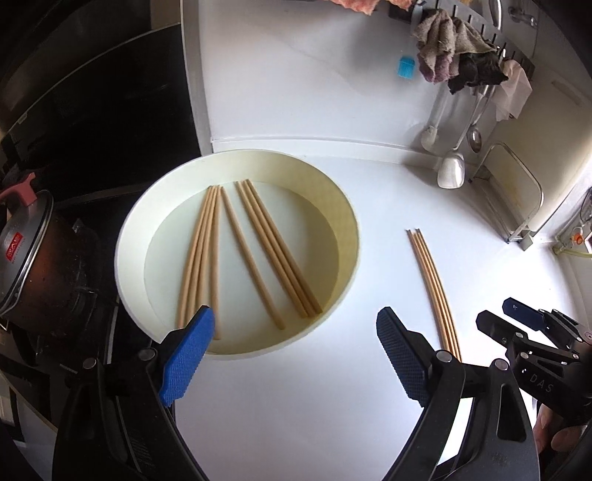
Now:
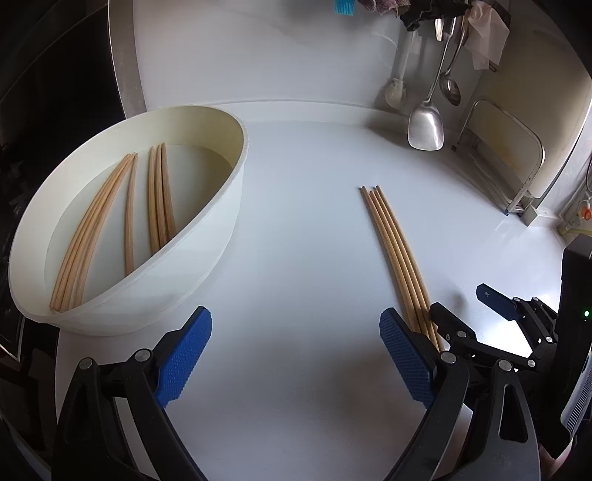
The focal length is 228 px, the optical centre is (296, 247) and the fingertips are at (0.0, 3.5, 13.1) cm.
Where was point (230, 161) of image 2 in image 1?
[317, 206]
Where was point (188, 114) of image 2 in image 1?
[273, 160]
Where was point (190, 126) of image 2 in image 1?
[275, 170]
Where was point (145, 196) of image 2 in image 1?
[252, 226]
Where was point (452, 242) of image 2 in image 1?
[467, 272]
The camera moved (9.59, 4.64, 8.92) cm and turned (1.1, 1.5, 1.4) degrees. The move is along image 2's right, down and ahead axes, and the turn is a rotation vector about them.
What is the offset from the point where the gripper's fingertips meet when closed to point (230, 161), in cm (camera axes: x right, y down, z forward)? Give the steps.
Same point in image 1: (317, 206)
Lens distortion: too large to triangulate
Depth ≈ 23.2 cm
Right of the camera ≈ -7.3 cm
Down from the camera ≈ -9.5 cm
From the fingertips = (right, down, depth) - fingertips = (-7.3, -9.5, 23.2) - (0.0, 3.5, 13.1) = (-7.3, -13.0, 10.1) cm
Would closing now pinch that exact spot? no
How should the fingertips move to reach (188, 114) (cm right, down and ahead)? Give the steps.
Same point in image 1: (273, 160)
Lens distortion: too large to triangulate
Depth ≈ 22.7 cm
Right of the camera ≈ -13.6 cm
Down from the camera ≈ -16.8 cm
From the fingertips = (right, down, depth) - fingertips = (-13.6, -16.8, 22.7) - (0.0, 3.5, 13.1) = (-13.6, -20.3, 9.6) cm
Would closing now pinch that exact spot? no
